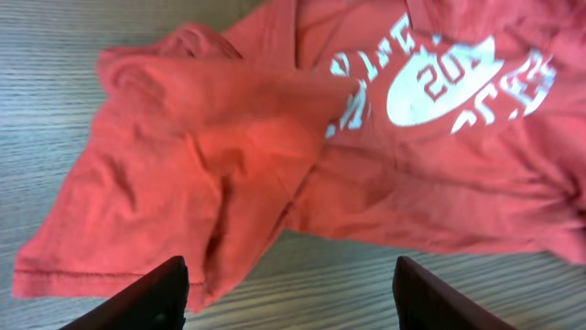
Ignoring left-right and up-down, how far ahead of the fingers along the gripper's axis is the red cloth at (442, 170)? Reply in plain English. The remaining forward travel before the fingers are even with the red cloth at (442, 170) is 166 mm.
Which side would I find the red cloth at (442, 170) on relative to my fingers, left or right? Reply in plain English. To reach the red cloth at (442, 170), the hand has to go right.
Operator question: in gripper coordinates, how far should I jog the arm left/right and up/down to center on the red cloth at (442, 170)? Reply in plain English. To center the red cloth at (442, 170) on the tool axis, the gripper moves 134 mm to the right and 48 mm down.
